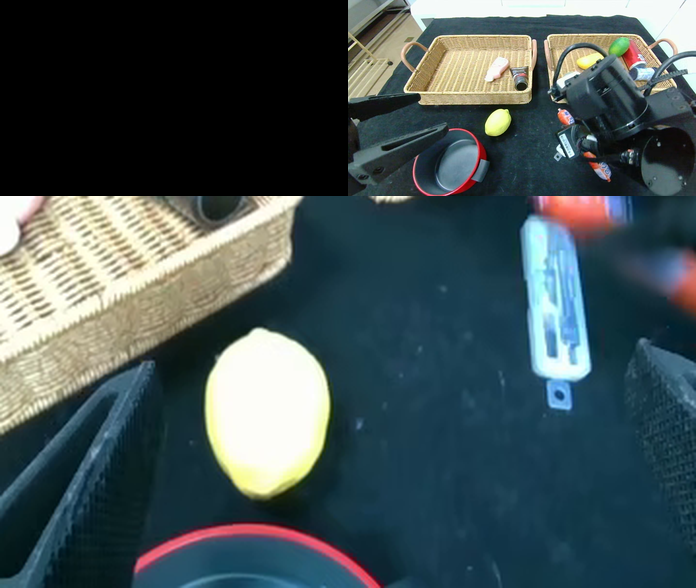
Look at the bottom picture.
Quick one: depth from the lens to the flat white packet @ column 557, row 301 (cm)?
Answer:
42.8 centimeters.
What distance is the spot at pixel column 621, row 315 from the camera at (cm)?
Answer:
44.2 centimeters.
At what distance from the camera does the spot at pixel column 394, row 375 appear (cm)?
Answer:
38.7 centimeters.
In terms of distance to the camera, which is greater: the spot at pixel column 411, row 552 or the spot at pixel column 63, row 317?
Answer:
The spot at pixel column 411, row 552.
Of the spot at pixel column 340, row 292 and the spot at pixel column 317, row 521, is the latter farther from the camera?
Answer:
No.
